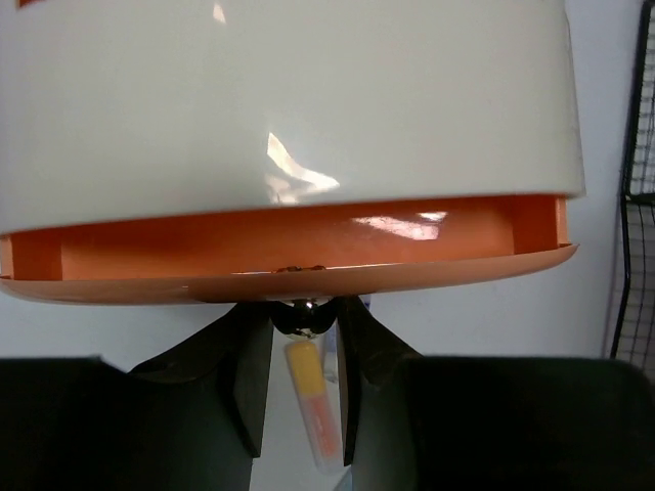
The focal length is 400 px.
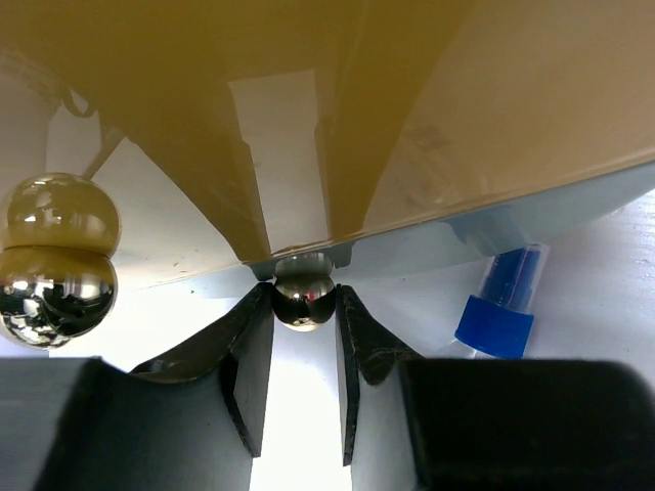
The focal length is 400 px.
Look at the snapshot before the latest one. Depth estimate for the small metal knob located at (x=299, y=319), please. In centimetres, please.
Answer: ~13.2 cm
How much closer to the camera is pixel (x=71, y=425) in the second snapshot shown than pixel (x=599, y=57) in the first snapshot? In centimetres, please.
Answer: 32.2 cm
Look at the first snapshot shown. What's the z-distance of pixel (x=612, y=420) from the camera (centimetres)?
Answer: ~3.0 cm
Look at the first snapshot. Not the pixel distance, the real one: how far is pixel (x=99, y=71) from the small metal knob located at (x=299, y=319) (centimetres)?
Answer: ~8.7 cm
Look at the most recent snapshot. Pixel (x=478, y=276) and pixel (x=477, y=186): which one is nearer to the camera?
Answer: pixel (x=477, y=186)
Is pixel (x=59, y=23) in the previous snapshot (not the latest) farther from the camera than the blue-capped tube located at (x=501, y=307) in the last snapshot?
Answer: no
